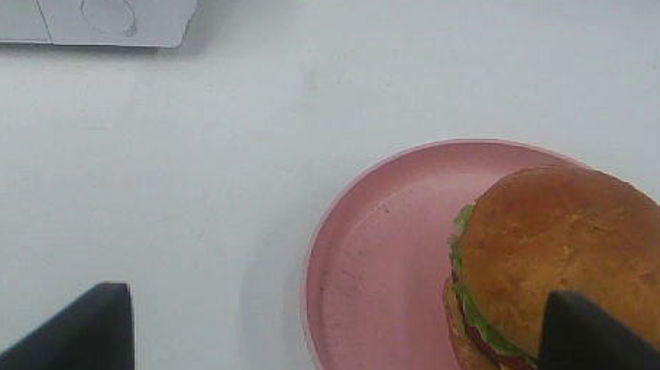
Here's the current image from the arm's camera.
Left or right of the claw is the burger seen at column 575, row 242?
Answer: right
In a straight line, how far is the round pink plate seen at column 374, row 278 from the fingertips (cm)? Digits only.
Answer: 28.3
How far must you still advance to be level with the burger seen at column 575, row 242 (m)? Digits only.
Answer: 0.151
